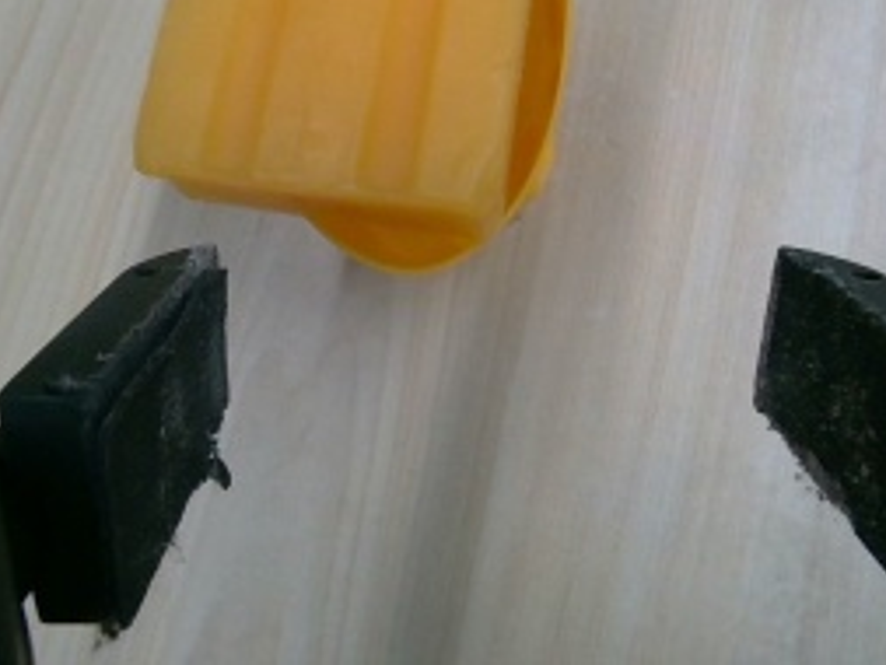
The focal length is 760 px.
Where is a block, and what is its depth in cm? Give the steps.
Location: (362, 8)
Edges: (155, 49), (565, 49)
Size in pixels = 565 - 155 = 410 px
Real size ≈ 8.4 cm
Depth = focal length · real size / size in pixels = 760 · 8.4 / 410 = 15.6 cm
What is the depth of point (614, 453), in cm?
20.2
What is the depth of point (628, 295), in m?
0.209
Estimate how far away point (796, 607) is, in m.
0.189
